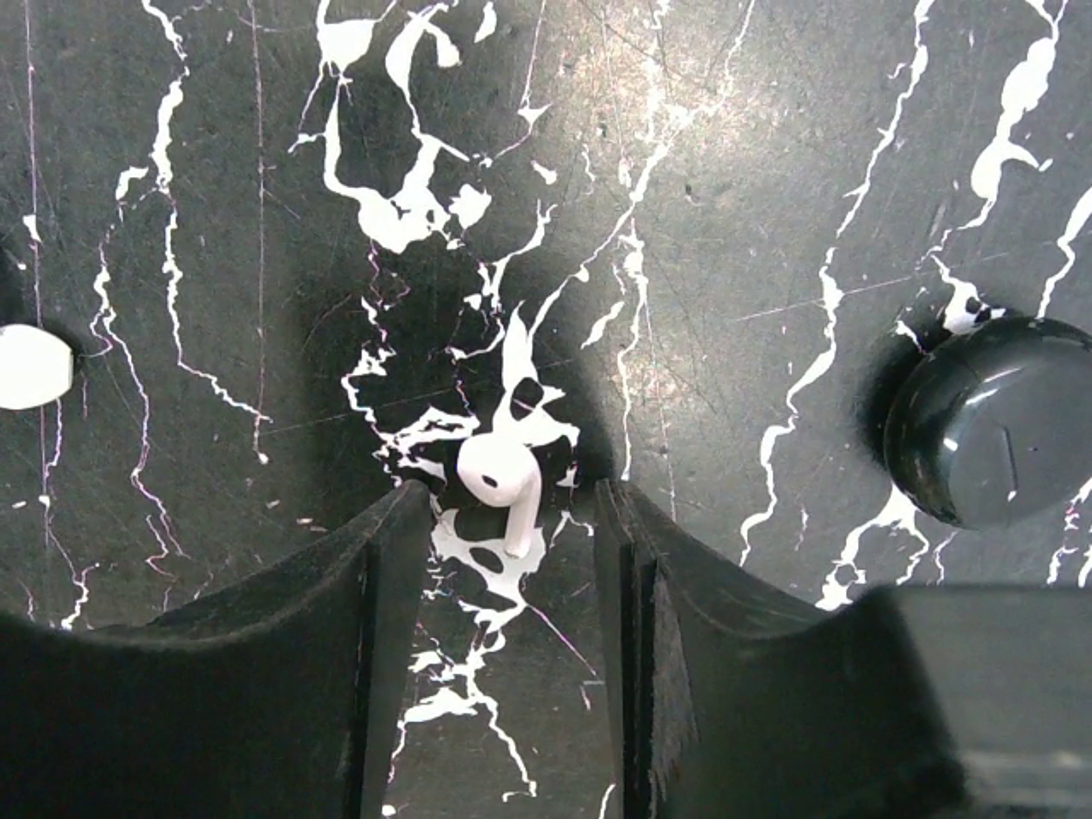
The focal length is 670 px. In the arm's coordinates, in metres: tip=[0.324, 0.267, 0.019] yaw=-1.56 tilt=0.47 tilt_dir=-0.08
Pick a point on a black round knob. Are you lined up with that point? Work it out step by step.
Black round knob: pixel (987, 434)
Where the gripper would land: (510, 487)
Offset right in the picture ≈ 0.097 m
Offset up in the picture ≈ 0.019 m
Picture right, in the arm's axes = (cos(yaw), sin(yaw)) = (cos(-1.56), sin(-1.56)) = (0.011, -1.000)
Picture up, in the arm's axes = (-sin(yaw), cos(yaw)) = (1.000, 0.011)
Move = offset right × picture right + offset up × picture up = 0.097 × (0.011, -1.000) + 0.019 × (1.000, 0.011) = (0.020, -0.097) m
New position = tip + move = (0.324, 0.267) + (0.020, -0.097) = (0.344, 0.170) m
Distance to move = √(0.020² + (-0.097)²) = 0.099 m
Lined up (within 0.02 m)? 0.099 ≥ 0.02, so no
